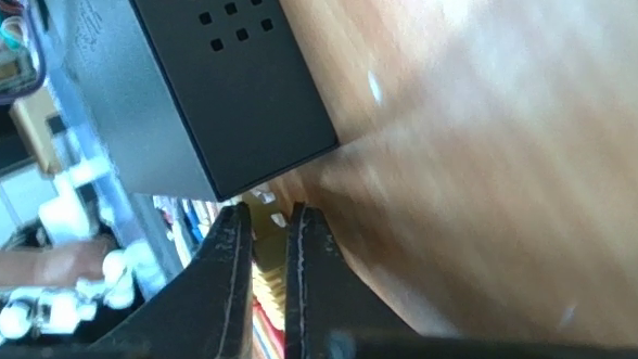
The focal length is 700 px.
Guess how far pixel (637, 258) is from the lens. It's 7.3 centimeters away.
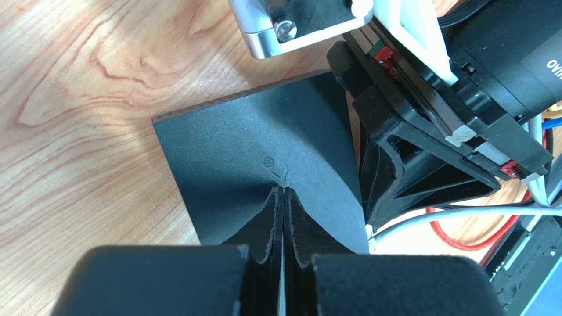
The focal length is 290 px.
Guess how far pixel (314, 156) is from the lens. It's 15.8 centimeters away.
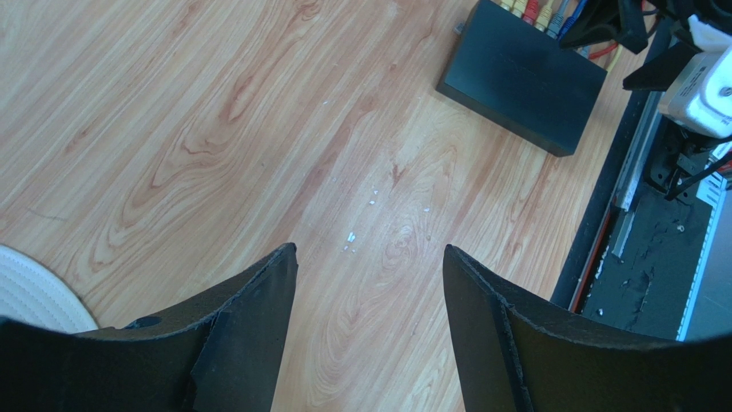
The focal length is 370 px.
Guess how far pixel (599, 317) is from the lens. It's 38.8 centimeters away.
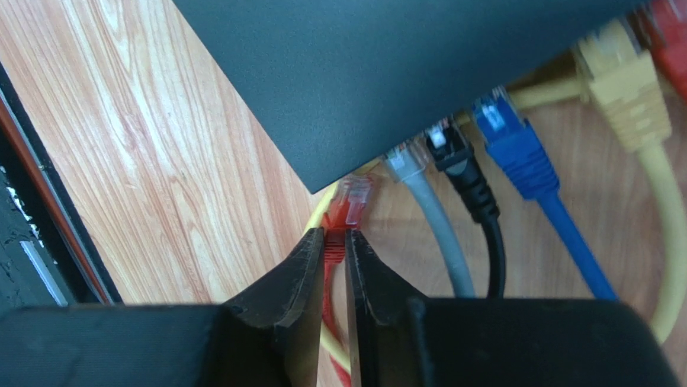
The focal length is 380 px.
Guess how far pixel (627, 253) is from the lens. It's 13.1 centimeters away.
